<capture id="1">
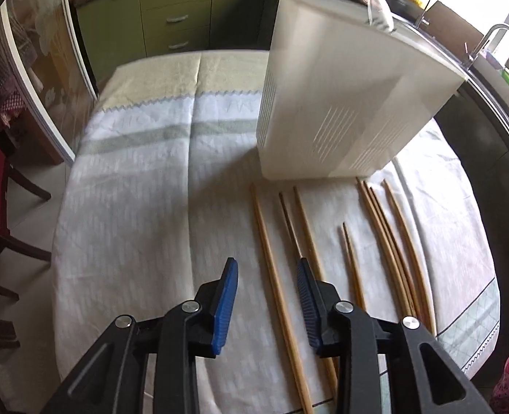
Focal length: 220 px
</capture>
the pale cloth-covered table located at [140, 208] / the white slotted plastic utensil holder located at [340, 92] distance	18.3 centimetres
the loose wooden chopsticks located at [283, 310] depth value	16.2 centimetres
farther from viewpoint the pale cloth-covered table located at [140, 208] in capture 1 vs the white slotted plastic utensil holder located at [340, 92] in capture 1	the pale cloth-covered table
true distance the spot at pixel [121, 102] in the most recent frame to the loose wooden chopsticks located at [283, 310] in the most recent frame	30.8 centimetres
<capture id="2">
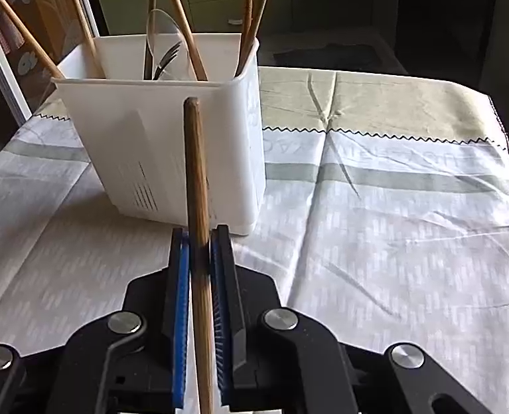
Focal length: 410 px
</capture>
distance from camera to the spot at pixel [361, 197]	36.8 centimetres
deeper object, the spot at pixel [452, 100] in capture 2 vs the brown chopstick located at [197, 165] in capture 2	the spot at pixel [452, 100] in capture 2
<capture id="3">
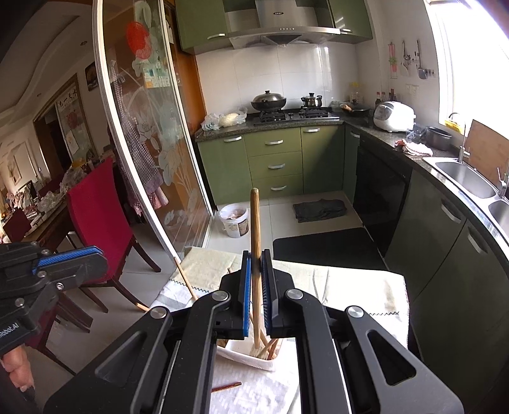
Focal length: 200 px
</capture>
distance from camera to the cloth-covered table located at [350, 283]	39.2 centimetres
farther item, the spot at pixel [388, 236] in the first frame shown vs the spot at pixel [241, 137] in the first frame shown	the spot at pixel [241, 137] in the first frame shown
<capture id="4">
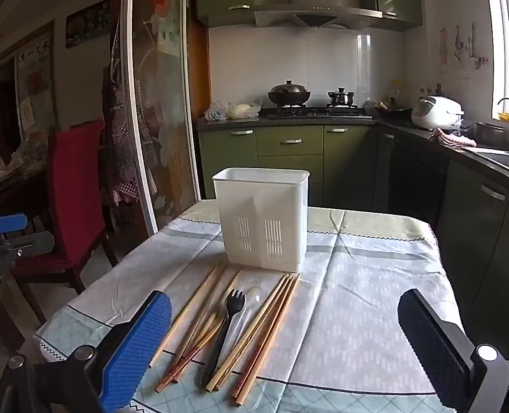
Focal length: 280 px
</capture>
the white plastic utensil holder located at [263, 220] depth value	42.6 centimetres
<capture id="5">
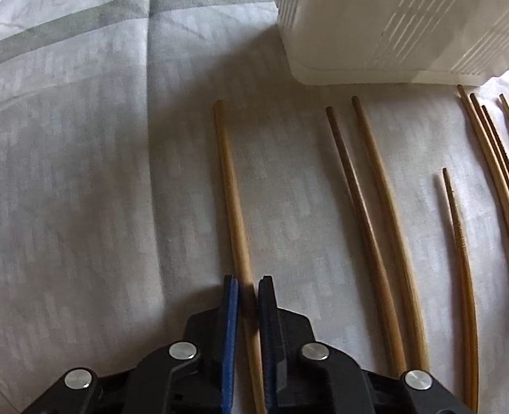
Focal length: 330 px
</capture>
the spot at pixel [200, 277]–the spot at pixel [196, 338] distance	4.7 centimetres
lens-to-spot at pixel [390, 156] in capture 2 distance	39.8 centimetres
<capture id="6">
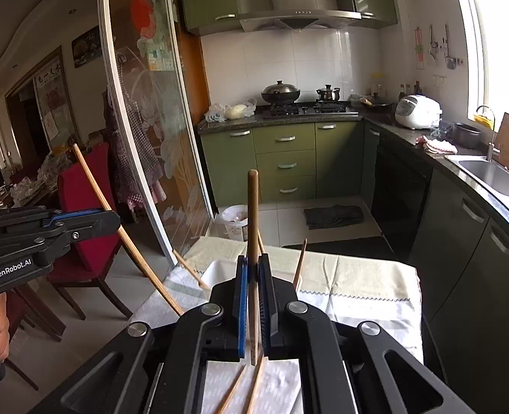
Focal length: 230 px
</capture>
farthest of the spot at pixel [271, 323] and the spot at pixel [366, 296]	the spot at pixel [366, 296]
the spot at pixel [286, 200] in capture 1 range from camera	20.6 centimetres
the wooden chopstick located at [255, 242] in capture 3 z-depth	12.3 centimetres
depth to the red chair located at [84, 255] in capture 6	88.9 centimetres
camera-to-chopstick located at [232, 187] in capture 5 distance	13.8 centimetres
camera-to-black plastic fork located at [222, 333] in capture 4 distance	33.4 centimetres
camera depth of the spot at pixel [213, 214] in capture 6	201.0 centimetres
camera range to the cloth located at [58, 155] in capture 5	13.6 centimetres
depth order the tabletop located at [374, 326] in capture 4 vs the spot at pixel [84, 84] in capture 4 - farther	the spot at pixel [84, 84] in capture 4
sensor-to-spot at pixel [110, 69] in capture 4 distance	115.2 centimetres
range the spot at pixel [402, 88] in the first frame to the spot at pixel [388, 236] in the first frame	14.8 centimetres
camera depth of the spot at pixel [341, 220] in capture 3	158.5 centimetres
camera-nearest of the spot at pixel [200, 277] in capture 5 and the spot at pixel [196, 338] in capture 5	the spot at pixel [196, 338] in capture 5
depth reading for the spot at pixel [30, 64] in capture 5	14.6 centimetres
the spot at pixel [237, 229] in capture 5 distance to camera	13.5 centimetres
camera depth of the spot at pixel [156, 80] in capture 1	26.4 centimetres
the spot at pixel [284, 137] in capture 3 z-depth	152.8 centimetres
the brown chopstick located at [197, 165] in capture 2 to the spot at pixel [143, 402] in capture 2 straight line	7.6 centimetres
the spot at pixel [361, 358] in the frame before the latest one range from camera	12.7 centimetres
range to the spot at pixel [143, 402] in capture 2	7.3 centimetres
